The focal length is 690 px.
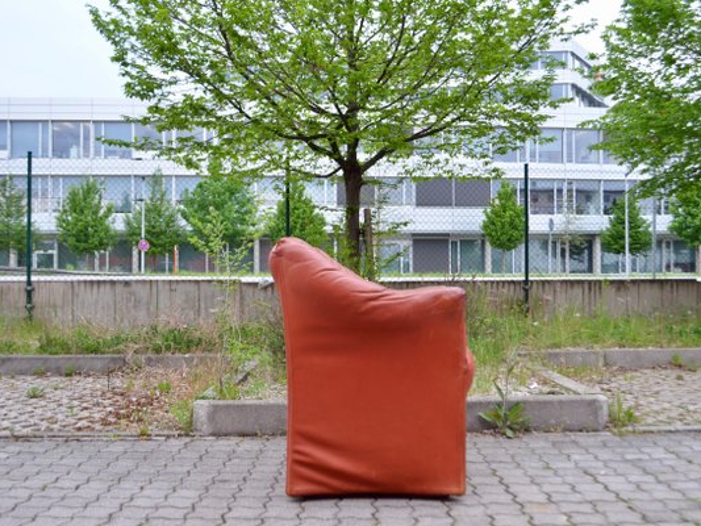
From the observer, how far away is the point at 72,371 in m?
8.51

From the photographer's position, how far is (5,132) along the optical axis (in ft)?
152

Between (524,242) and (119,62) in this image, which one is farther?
(524,242)

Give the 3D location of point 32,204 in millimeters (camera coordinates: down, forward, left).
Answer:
(-986, 11721, 5359)

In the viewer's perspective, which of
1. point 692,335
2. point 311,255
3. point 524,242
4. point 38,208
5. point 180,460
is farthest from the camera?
point 38,208

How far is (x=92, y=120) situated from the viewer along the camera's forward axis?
45201 mm

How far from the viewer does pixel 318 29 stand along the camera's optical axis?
26.2 ft

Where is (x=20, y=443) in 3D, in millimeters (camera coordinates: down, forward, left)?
(1406, 5412, 2565)

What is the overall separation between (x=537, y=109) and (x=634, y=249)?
111ft

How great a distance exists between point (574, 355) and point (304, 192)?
4.83m

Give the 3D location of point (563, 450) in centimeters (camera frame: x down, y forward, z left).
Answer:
(139, 507, -158)

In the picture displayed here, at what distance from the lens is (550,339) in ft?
29.3

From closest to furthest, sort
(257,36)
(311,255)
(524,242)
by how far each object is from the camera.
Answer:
(311,255)
(257,36)
(524,242)

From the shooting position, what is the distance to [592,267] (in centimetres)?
2791

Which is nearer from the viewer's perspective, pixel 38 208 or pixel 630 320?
pixel 630 320

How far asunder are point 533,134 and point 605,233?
31.2 m

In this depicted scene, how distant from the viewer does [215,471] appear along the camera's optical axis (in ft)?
15.3

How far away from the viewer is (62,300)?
33.6 ft

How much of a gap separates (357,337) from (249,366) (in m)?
3.64

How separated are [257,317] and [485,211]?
590 cm

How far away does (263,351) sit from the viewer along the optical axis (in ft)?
24.4

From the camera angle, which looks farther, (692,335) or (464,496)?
(692,335)

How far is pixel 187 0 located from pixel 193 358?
13.7 ft
